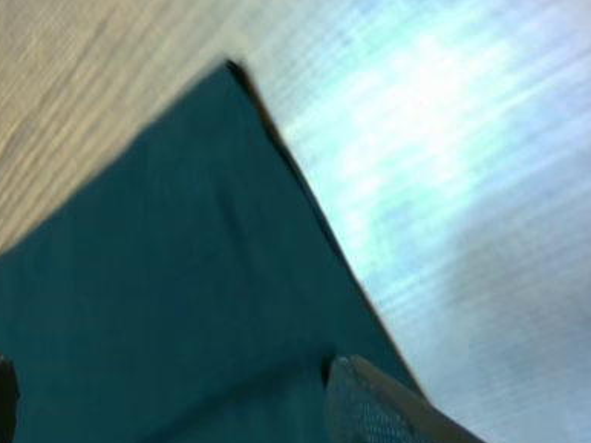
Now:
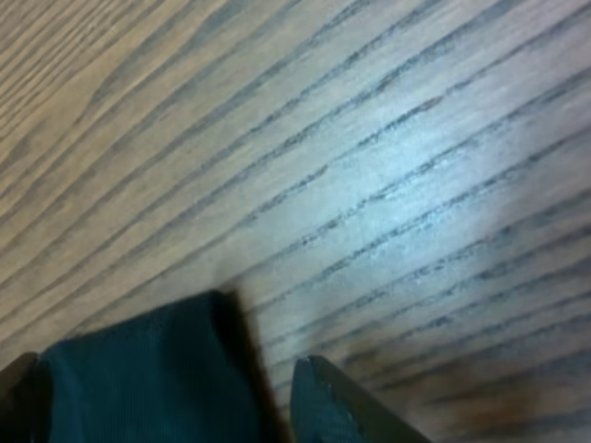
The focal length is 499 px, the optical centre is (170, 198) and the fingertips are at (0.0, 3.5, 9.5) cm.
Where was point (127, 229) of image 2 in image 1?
[177, 52]
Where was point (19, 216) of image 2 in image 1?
[106, 69]
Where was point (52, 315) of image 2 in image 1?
[136, 121]
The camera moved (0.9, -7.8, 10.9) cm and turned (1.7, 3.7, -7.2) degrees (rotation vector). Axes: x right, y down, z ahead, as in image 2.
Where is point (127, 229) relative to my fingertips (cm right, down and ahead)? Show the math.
Match in image 1: (177, 52)
Lens distortion: small
Corrected for the turn = (177, 52) rotated by (-1.7, -3.7, 7.2) degrees = (162, 68)
Disparity in y = 68 - 229 = -161 px
Pixels from centre = 68 - 198 = -130 px
Depth = (focal length × move down - pixels from centre × move ahead) / disparity = (499 × (-7.8) - (-130) × 10.9) / (-161) = (-3892.2 - (-1417)) / (-161) = -2475.2 / (-161) = 15.4 cm
Right of the camera = (x - centre x) × depth / focal length = (127 - 170) × 15.4 / 499 = -1.3 cm
Down from the camera = (y - centre y) × depth / focal length = (229 - 198) × 15.4 / 499 = 1.0 cm
From the fingertips = (right, down, depth) - fingertips = (-1.3, 1.0, 15.4) - (0.0, 3.5, 9.5) = (-1.3, -2.5, 5.9) cm
Is that point where the fingertips would close? no
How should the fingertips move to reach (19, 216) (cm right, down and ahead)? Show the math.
Match in image 1: (106, 69)
Lens distortion: small
Corrected for the turn = (106, 69) rotated by (-1.7, -3.7, 7.2) degrees = (89, 75)
Disparity in y = 75 - 216 = -141 px
Pixels from centre = 75 - 198 = -123 px
Depth = (focal length × move down - pixels from centre × move ahead) / disparity = (499 × (-7.8) - (-123) × 10.9) / (-141) = (-3892.2 - (-1340.7)) / (-141) = -2551.5 / (-141) = 18.1 cm
Right of the camera = (x - centre x) × depth / focal length = (19 - 170) × 18.1 / 499 = -5.5 cm
Down from the camera = (y - centre y) × depth / focal length = (216 - 198) × 18.1 / 499 = 0.7 cm
From the fingertips = (right, down, depth) - fingertips = (-5.5, 0.7, 18.1) - (0.0, 3.5, 9.5) = (-5.5, -2.8, 8.6) cm
Is that point where the fingertips would close? no
